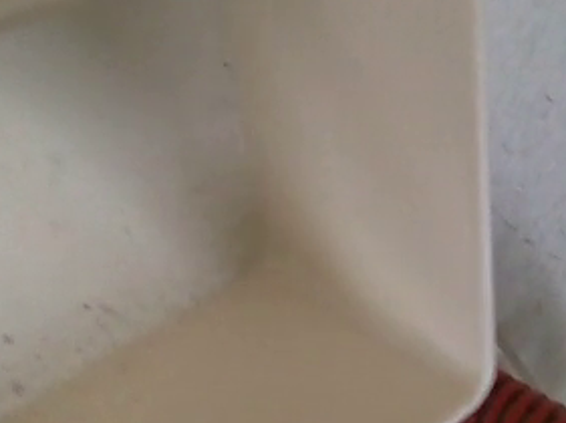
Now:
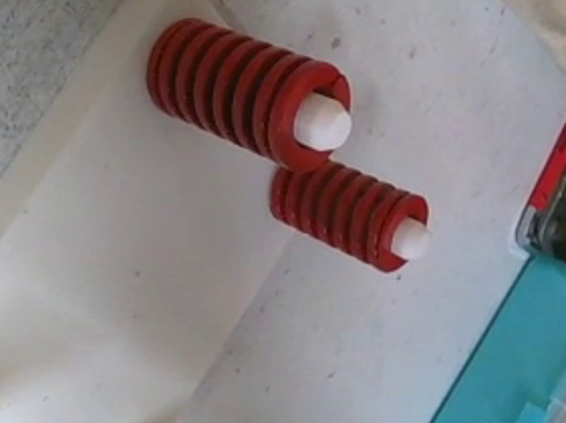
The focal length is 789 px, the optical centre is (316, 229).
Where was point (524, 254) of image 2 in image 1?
out of view
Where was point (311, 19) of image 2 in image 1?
[562, 330]
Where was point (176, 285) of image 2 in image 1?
out of view
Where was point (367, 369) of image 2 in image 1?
out of view
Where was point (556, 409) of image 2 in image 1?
out of view
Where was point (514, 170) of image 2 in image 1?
out of view
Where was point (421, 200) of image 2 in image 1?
out of view
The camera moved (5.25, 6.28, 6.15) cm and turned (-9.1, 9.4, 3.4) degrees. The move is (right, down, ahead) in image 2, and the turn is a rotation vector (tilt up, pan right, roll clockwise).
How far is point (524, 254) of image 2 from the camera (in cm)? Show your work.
In image 1: out of view, so can't triangulate
Depth ~ 59.8 cm
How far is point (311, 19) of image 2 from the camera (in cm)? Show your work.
In image 1: (562, 330)
Lens distortion: small
With the camera's turn undone = (562, 330) rotated by (9.1, -9.4, -3.4) degrees = (426, 192)
Disparity in y = 192 - 19 = 173 px
Pixels from centre = 192 - 229 = -37 px
Depth = (focal length * move down - pixels from centre * move ahead) / disparity = (789 * 6.28 - (-37) * 6.15) / 173 = (4954.92 - (-227.55)) / 173 = 5182.47 / 173 = 30.0 cm
